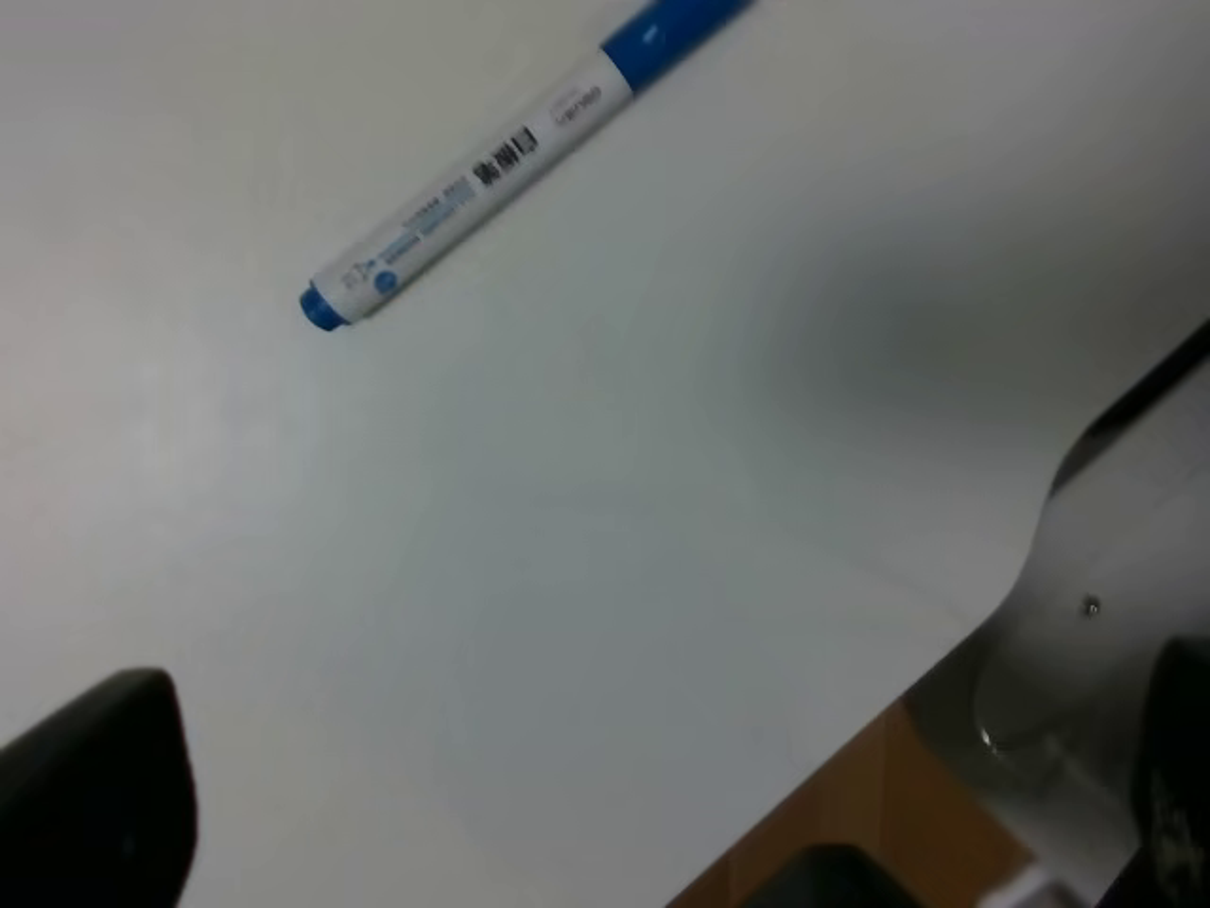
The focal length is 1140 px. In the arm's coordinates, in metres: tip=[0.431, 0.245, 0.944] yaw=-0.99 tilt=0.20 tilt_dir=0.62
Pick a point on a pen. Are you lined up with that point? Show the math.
Pen: at (501, 161)
Spot straight below the gripper: (629, 418)
Error right in the image ≈ -0.033 m
Error up in the image ≈ 0.070 m
Image right, in the arm's axes = (cos(yaw), sin(yaw)) = (cos(-0.99), sin(-0.99)) = (0.549, -0.836)
Image up, in the arm's axes = (-sin(yaw), cos(yaw)) = (0.836, 0.549)
Move = error right × image right + error up × image up = -0.033 × (0.549, -0.836) + 0.070 × (0.836, 0.549) = (0.040, 0.066) m
Target = tip + move = (0.431, 0.245) + (0.040, 0.066) = (0.471, 0.311) m
Distance to move = √(0.040² + 0.066²) = 0.077 m
Lined up (within 0.02 m)? 0.077 ≥ 0.02, so no
